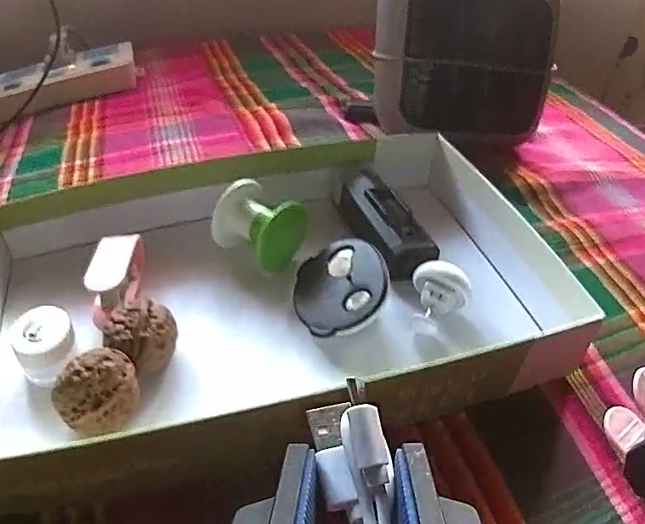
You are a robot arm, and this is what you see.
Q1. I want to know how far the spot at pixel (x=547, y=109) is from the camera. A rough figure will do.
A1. That's 0.43 m.

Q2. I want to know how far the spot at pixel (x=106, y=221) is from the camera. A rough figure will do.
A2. That's 0.25 m.

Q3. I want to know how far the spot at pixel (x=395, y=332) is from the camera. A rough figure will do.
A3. That's 0.21 m.

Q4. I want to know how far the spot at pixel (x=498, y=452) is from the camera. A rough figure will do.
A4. That's 0.17 m.

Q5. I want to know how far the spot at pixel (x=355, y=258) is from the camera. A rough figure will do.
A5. That's 0.22 m.

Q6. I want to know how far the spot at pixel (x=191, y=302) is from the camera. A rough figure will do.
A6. That's 0.22 m.

